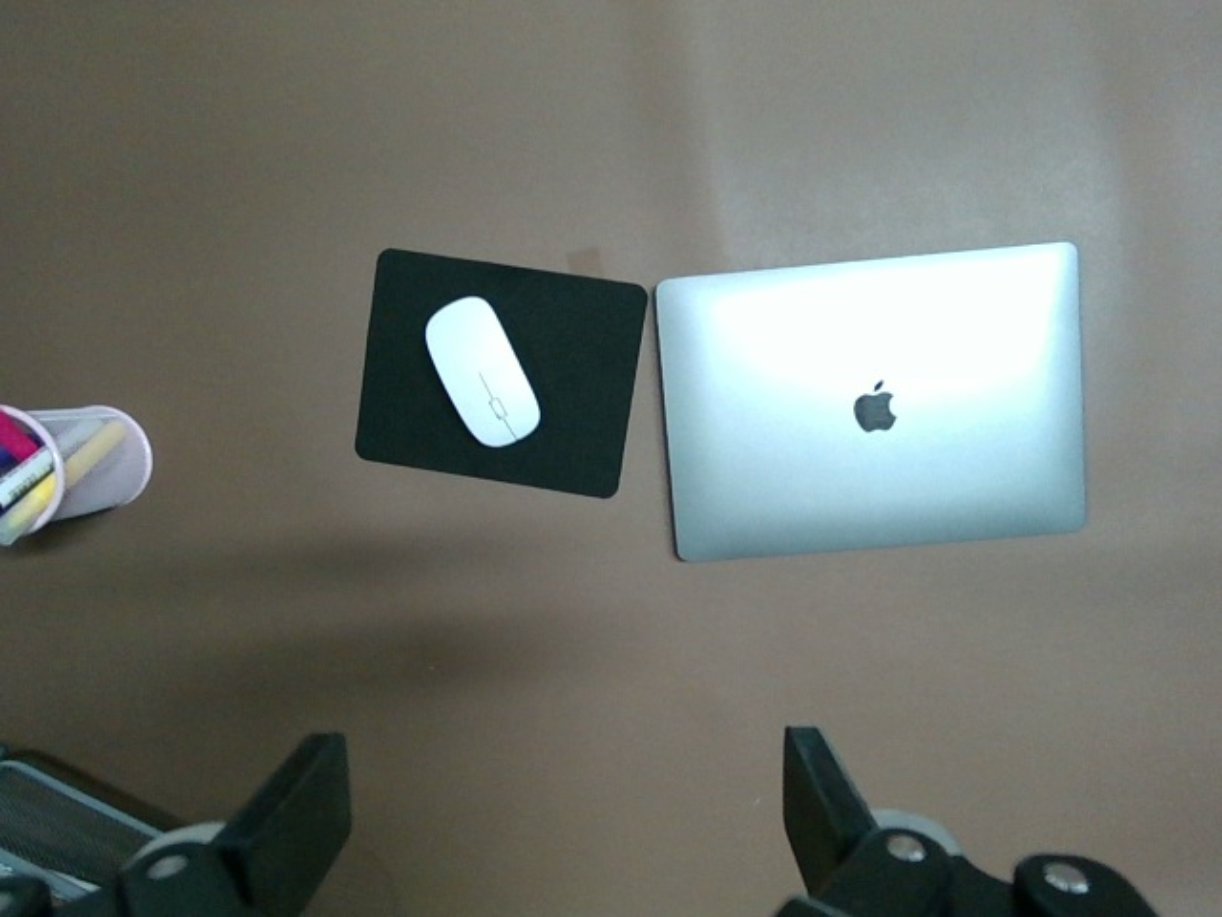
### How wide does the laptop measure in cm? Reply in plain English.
It measures about 20.9 cm.

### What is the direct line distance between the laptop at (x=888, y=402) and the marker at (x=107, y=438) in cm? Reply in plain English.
Close to 58.0 cm.

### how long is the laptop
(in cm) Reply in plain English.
About 30.3 cm, I think.

